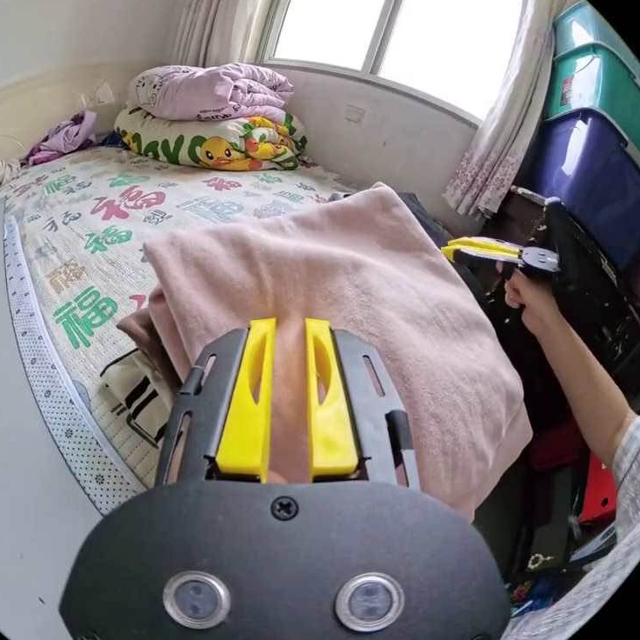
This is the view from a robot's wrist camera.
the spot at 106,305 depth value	31.2 centimeters.
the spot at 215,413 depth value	7.1 centimeters.
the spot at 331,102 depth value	108.3 centimeters.
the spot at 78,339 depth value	25.7 centimeters.
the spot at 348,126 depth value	114.9 centimeters.
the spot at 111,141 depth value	94.1 centimeters.
